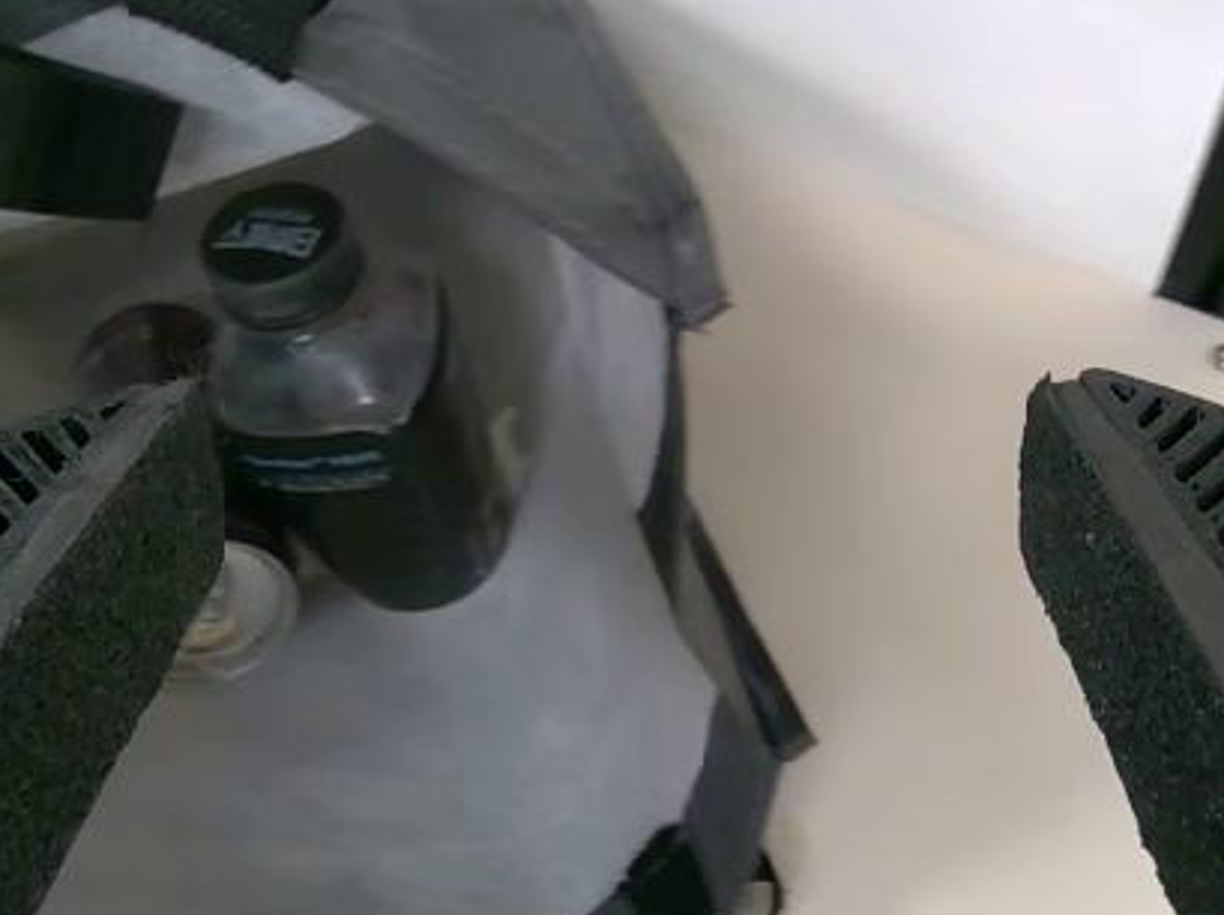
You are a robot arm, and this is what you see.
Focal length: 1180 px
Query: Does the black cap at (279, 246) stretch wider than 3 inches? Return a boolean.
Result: false
